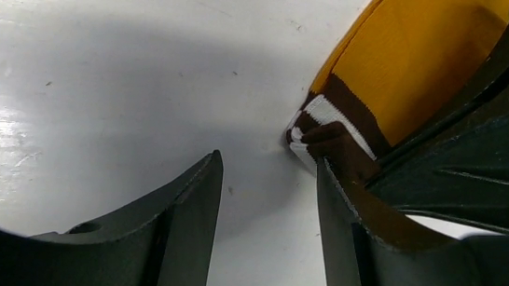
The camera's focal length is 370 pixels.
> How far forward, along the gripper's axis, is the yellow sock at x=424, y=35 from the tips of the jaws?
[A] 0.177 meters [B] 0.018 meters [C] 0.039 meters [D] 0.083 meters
[D] 0.083 meters
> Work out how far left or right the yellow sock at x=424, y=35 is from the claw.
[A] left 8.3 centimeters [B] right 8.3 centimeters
[B] right 8.3 centimeters
